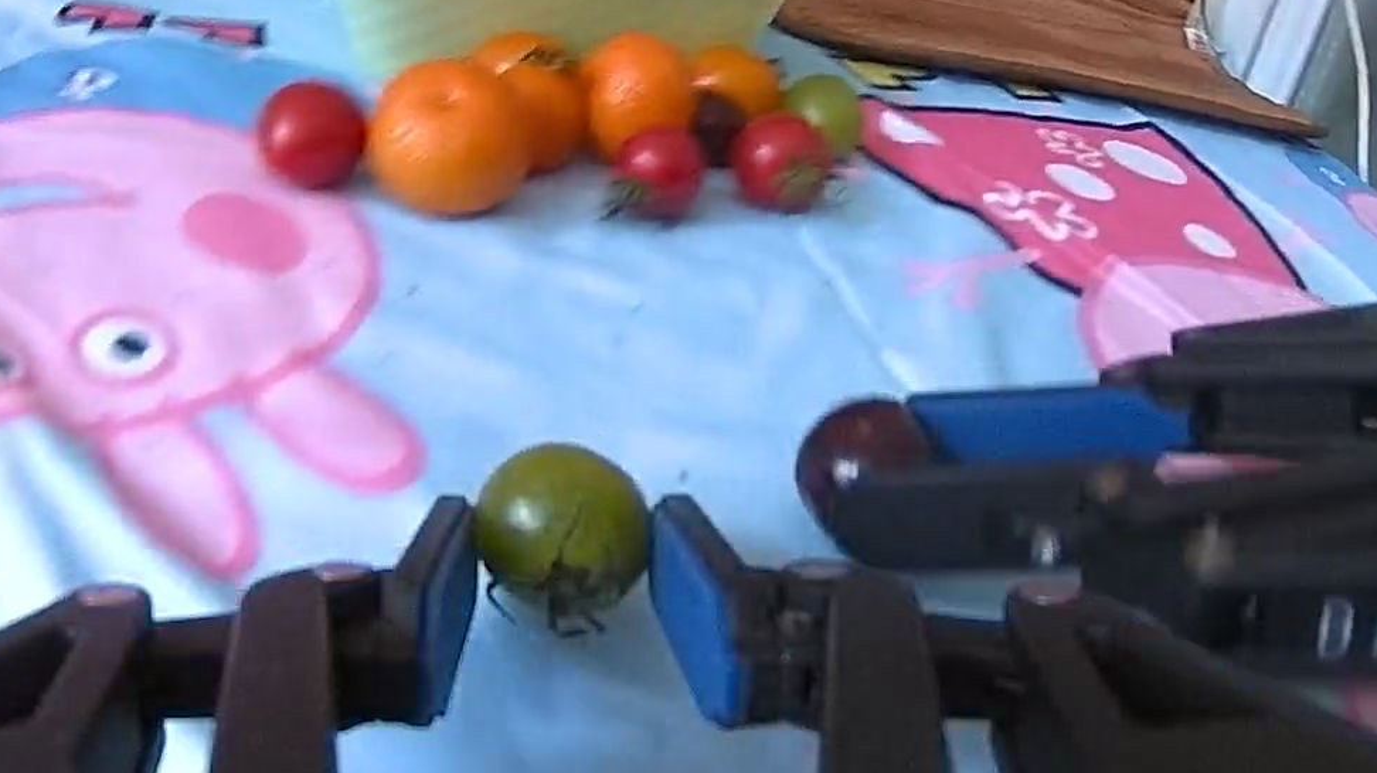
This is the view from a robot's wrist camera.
With only the camera's flash as light, would the red tomato near [312, 125] receive more flash light than the green tomato near [556, 514]? Return JSON.
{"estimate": "no"}
Which way in the image should the red tomato near [312, 125] be dragged so it ends up nearer the green tomato near [556, 514], right or left? Return JSON.
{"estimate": "right"}
Which appears later when sweeping across the photo from right to left, the green tomato near [556, 514] or the red tomato near [312, 125]? Return JSON.
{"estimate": "the red tomato"}
Would the green tomato near [556, 514] need a longer hook than the red tomato near [312, 125] to pull it in to the camera? Return JSON.
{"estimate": "no"}
